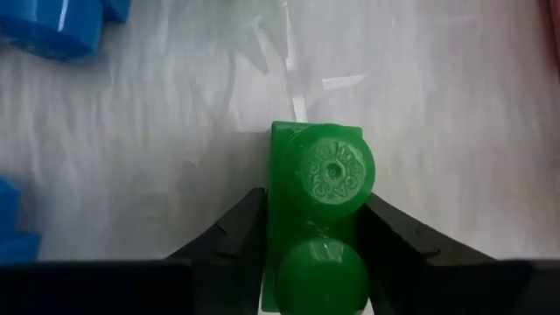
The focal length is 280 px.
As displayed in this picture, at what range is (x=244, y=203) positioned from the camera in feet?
0.29

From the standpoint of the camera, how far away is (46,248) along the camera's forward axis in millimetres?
100

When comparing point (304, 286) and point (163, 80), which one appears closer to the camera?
point (304, 286)

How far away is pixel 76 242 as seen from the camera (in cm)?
10.2

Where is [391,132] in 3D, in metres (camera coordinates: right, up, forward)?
(0.048, 0.011, 0.120)

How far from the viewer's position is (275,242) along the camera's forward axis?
3.26 inches

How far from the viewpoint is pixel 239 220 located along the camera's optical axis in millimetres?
77

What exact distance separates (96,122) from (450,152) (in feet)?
0.47

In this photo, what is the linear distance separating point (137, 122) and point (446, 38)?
5.32 inches

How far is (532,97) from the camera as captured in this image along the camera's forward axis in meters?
0.13

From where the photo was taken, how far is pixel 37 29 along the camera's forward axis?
0.267 feet

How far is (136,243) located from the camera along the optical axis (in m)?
0.10

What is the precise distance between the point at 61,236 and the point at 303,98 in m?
0.10

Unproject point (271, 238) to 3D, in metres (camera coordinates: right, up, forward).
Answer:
(-0.002, -0.024, 0.083)

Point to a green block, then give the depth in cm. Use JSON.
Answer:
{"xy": [317, 218], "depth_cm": 7.9}

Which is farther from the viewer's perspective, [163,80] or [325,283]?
[163,80]

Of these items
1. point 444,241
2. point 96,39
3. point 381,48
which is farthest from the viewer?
point 381,48

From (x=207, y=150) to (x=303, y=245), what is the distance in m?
0.06
